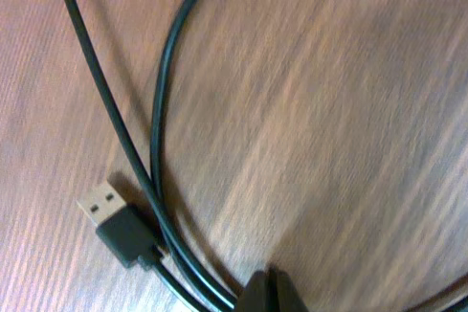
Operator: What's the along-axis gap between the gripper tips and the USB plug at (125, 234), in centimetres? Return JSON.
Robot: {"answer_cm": 1.4}
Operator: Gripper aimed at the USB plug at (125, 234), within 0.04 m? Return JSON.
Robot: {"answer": false}
